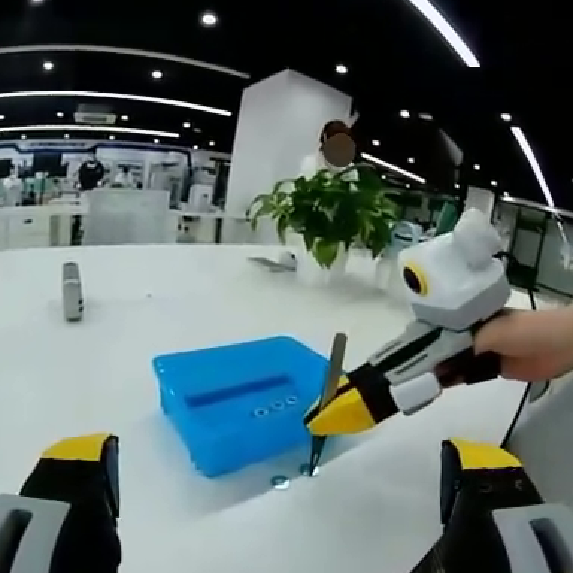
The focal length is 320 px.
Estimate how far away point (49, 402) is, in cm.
24.0
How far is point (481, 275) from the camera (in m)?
0.188
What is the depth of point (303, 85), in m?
2.768
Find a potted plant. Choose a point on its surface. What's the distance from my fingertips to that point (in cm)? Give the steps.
Where the fingertips would meet: pixel (292, 436), depth ≈ 11.6 cm
Potted plant: pixel (340, 209), depth ≈ 72.3 cm
Forward = object depth - fingertip depth = 72.3 - 11.6 = 60.7 cm
Right of the fingertips ≈ 13.4 cm
Down from the fingertips ≈ -24.7 cm
Distance = √(forward² + right² + down²) = √(60.7² + 13.4² + (-24.7)²) = 66.9 cm
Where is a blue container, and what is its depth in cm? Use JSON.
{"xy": [238, 400], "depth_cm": 31.3}
